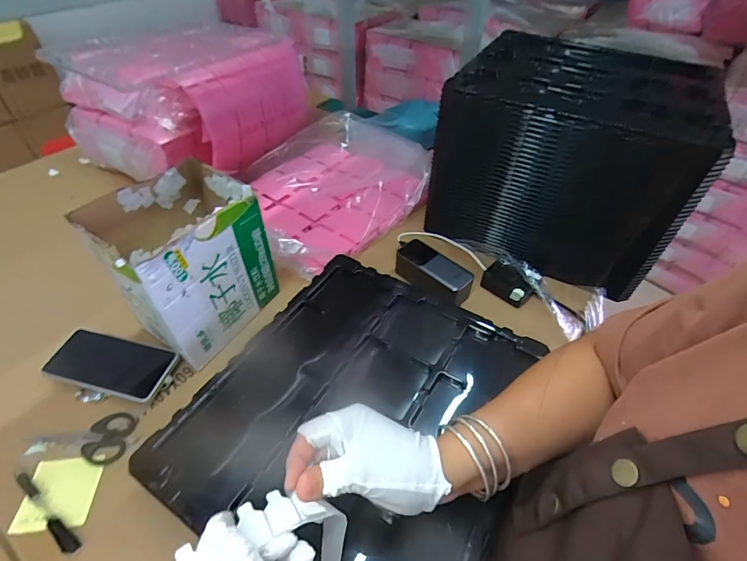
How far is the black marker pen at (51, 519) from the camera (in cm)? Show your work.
Opposite edges: (23, 471), (74, 552)
Actual size across the view ~ 10.6 cm
Size in the image = sqrt((74 - 23)**2 + (552 - 471)**2) = 96 px
Focal length ~ 400 px
Depth = focal length * actual size / size in the image = 400 * 10.6 / 96 = 44.2 cm
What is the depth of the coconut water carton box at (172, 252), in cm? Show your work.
Opposite edges: (94, 199), (209, 361)
Actual size across the view ~ 28.5 cm
Size in the image = sqrt((209 - 94)**2 + (361 - 199)**2) = 199 px
Depth = focal length * actual size / size in the image = 400 * 28.5 / 199 = 57.3 cm
